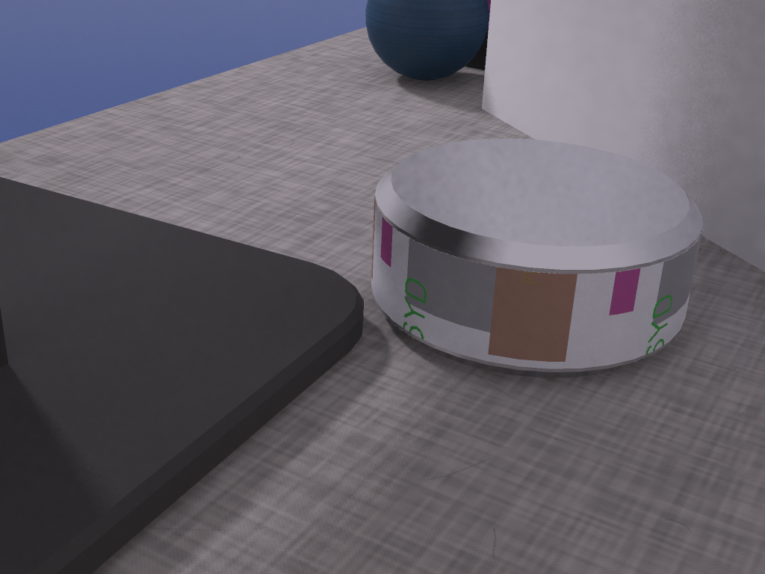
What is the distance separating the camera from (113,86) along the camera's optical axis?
356.5 cm

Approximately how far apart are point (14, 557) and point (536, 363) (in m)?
0.12

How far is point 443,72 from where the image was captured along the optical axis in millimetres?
470

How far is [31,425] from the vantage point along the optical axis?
0.664 ft

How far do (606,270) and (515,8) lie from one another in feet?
0.69

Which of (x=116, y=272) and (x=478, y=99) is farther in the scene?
(x=478, y=99)

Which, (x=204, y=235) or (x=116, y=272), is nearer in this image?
(x=116, y=272)

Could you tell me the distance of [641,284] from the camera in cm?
23.5

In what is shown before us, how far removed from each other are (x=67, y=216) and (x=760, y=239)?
8.13 inches

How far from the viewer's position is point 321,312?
0.821ft

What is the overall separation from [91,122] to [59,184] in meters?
0.07

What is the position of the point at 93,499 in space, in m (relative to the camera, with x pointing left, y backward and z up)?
(0.052, -0.183, -0.038)

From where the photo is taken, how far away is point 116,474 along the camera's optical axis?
0.621 ft

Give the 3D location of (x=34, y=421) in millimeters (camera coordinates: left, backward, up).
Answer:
(70, -204, -27)

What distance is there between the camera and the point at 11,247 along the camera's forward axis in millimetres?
277

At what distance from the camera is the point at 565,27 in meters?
0.38

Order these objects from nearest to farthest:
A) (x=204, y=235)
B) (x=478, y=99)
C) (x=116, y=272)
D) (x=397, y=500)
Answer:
(x=397, y=500)
(x=116, y=272)
(x=204, y=235)
(x=478, y=99)

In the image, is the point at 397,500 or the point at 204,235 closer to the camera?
the point at 397,500

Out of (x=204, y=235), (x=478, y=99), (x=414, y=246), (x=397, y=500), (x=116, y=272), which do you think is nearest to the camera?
(x=397, y=500)

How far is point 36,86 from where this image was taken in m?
3.53

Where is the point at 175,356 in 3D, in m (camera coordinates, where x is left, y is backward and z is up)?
(0.047, -0.229, -0.016)

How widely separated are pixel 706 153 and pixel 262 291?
0.503ft
